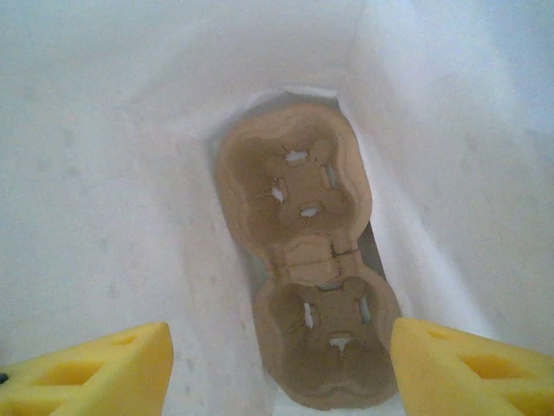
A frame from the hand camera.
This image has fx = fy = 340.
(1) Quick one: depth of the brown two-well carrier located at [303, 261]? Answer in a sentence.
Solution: The distance from the camera to the brown two-well carrier located at [303, 261] is 24.5 centimetres.
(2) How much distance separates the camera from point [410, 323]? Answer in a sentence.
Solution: In camera coordinates, point [410, 323] has a depth of 8.5 centimetres.
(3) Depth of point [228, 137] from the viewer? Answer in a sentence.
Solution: Along the camera's viewing axis, point [228, 137] is 25.6 centimetres out.
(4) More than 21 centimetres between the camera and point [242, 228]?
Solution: Yes
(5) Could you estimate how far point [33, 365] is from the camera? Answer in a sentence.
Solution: From the lens, point [33, 365] is about 6.8 centimetres away.
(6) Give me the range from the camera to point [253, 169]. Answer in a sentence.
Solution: In this image, the depth of point [253, 169] is roughly 27.5 centimetres.
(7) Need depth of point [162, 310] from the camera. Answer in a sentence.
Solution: The depth at point [162, 310] is 15.2 centimetres.
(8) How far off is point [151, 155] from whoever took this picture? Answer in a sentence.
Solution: The z-distance from the camera to point [151, 155] is 17.3 centimetres.
